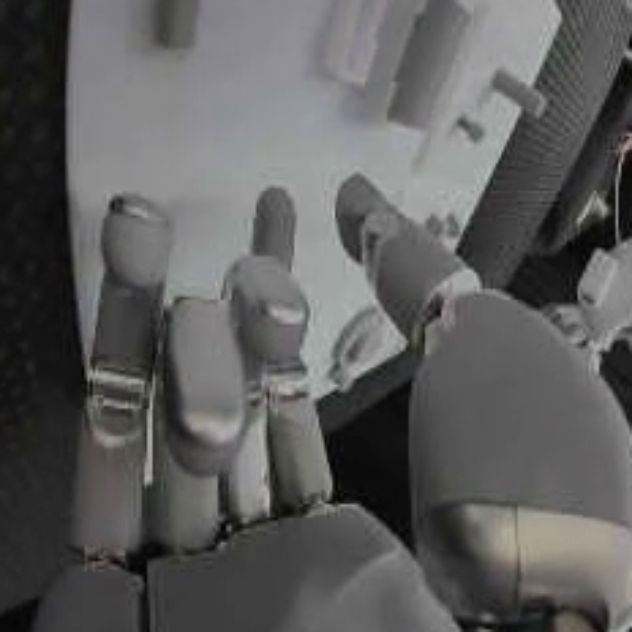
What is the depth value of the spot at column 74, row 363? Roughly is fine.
About 0.17 m from the camera.
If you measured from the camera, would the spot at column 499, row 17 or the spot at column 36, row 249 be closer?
The nearer one is the spot at column 36, row 249.
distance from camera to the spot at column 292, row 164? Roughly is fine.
Looks like 0.19 m.
